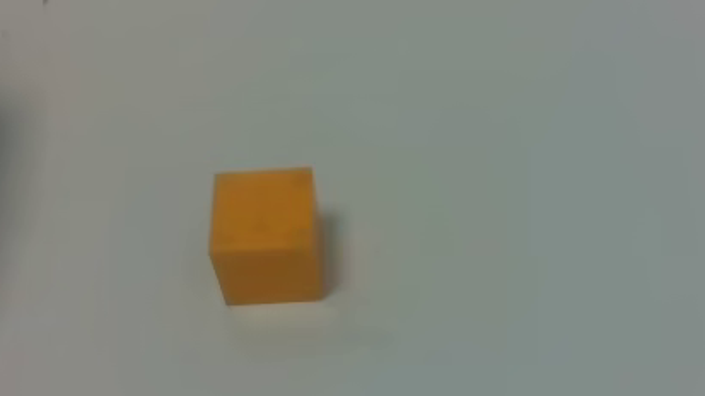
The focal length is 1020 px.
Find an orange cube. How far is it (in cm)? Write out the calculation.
Pixel: (263, 241)
Endpoints: (260, 171), (269, 302)
Span in the image = √((269 - 260)² + (302 - 171)²) = 131 px
Physical span ≈ 5.1 cm
Depth = focal length × physical span / span in the image = 1020 × 5.1 / 131 = 39.7 cm
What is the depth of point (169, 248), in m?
0.427
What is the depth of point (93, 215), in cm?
44.0
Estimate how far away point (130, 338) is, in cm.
40.0
